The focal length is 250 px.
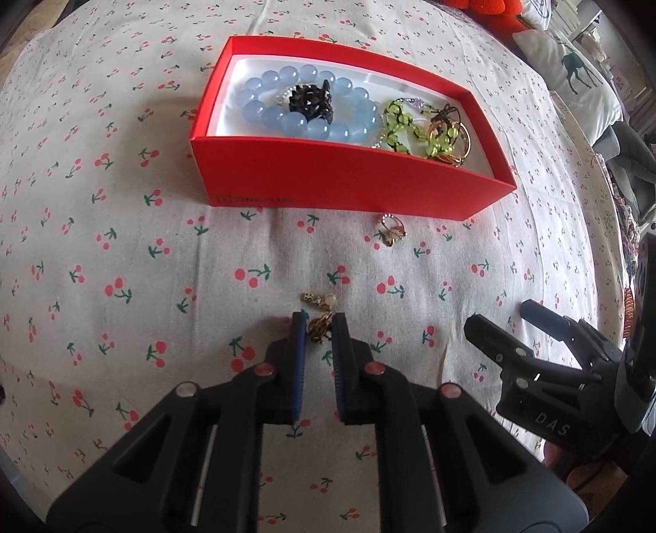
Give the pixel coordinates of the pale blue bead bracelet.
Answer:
(287, 119)

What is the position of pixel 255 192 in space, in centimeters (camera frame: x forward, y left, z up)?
(12.1, 3.1, 3.3)

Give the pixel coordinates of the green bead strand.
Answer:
(404, 123)

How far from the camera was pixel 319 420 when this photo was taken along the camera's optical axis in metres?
0.112

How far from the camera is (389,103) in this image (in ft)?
0.434

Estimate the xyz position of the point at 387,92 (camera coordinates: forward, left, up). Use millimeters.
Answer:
(137, -46, 111)

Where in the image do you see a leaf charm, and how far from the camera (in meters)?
(390,232), 0.149 meters

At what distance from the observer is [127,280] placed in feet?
0.348

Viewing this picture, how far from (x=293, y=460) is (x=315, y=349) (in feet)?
0.210

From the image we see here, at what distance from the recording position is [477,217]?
0.172 metres

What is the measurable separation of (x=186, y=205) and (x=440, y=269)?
0.159 metres

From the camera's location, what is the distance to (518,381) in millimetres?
76

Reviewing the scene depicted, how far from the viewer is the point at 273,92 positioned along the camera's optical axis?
0.118 meters

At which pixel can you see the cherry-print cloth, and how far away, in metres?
[123, 254], 0.107 metres

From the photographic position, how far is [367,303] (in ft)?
0.448

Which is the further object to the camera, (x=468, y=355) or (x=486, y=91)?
(x=486, y=91)

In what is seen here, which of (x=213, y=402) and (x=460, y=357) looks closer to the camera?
(x=213, y=402)

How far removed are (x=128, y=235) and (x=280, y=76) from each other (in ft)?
0.400

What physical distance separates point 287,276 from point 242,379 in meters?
0.068

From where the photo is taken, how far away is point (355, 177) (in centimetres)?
11.4

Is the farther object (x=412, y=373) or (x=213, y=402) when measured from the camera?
(x=412, y=373)

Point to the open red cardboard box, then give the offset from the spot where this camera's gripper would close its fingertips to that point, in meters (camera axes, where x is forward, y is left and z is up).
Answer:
(349,181), offset (-0.015, -0.015, 0.072)

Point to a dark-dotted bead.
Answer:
[308, 297]
